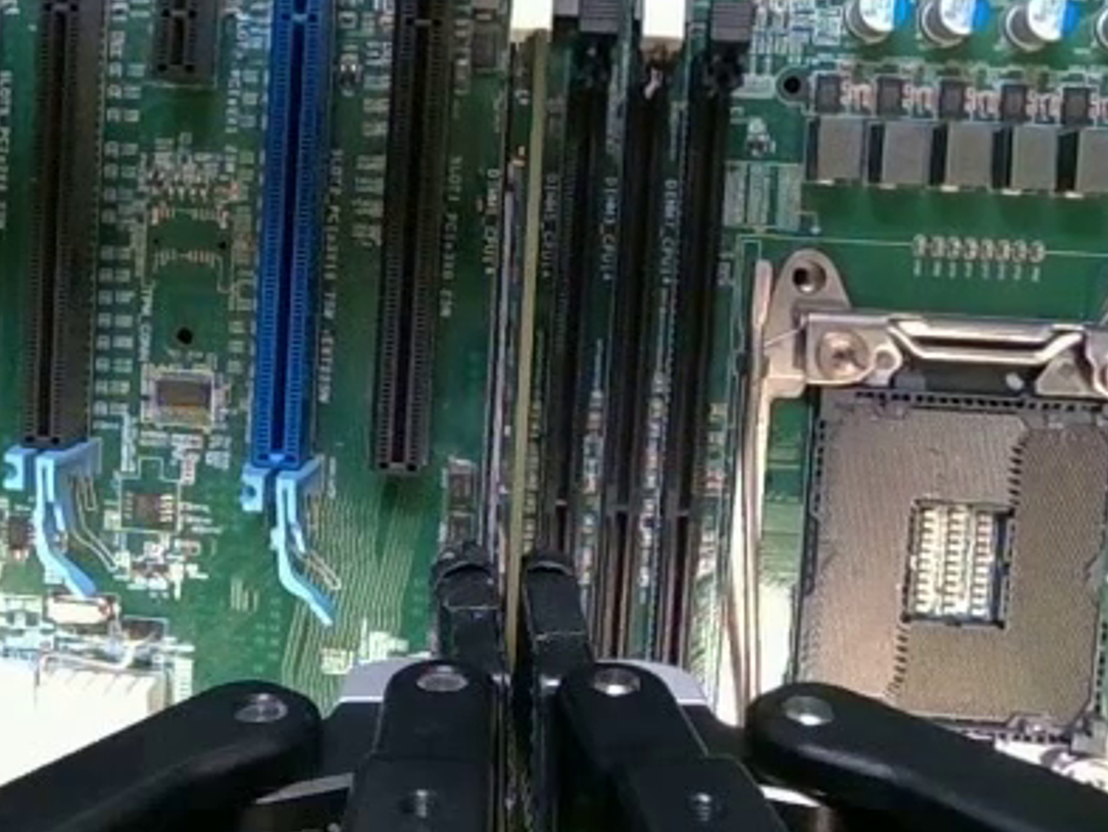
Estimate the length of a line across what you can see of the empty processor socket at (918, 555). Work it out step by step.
Real size ~ 4.5 cm
Endpoints: (816, 546), (1086, 571)
Size in pixels = sqrt((1086 - 816)**2 + (571 - 546)**2) = 271 px
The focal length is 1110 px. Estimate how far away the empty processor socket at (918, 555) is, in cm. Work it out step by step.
Distance from the camera = focal length * real size / size in pixels = 1110 * 4.5 / 271 = 18.4 cm
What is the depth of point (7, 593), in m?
0.202
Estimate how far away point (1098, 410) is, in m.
0.184
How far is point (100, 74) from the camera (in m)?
0.195
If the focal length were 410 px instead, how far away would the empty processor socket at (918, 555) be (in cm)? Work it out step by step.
Distance from the camera = focal length * real size / size in pixels = 410 * 4.5 / 271 = 6.8 cm
